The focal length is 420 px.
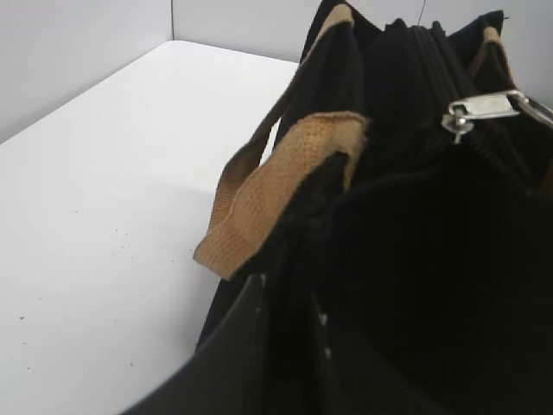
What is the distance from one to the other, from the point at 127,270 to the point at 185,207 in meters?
0.07

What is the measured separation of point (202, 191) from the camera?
32.3cm

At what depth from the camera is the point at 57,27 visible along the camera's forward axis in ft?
1.35

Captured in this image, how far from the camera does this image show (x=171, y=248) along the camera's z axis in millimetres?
269

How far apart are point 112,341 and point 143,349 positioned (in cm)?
1.6

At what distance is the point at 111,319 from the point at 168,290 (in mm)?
33

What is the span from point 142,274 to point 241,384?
0.641 feet

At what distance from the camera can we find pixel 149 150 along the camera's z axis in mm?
357

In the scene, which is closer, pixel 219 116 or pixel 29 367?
pixel 29 367

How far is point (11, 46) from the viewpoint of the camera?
1.188 feet

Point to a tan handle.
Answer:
(276, 181)

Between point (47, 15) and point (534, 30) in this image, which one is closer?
point (47, 15)

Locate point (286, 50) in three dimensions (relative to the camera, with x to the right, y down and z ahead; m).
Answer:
(0.010, -0.214, 0.627)

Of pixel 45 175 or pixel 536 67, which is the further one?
pixel 536 67

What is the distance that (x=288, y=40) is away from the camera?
0.62 metres

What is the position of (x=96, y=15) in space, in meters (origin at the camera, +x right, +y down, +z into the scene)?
(-0.197, -0.194, 0.461)

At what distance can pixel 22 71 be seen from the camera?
37.5cm

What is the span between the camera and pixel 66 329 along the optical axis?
213 millimetres
